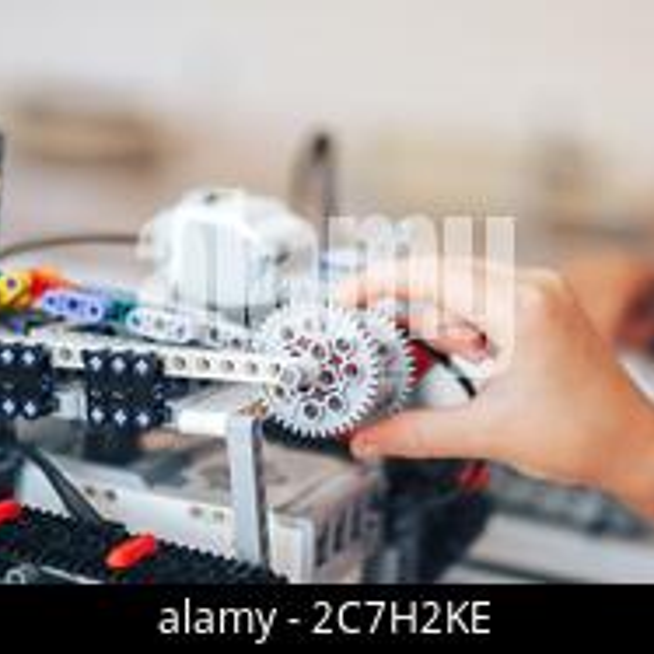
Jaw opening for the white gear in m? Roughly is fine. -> 0.04
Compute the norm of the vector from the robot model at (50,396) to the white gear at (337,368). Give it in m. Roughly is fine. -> 0.08
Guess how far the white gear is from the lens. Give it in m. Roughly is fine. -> 0.60
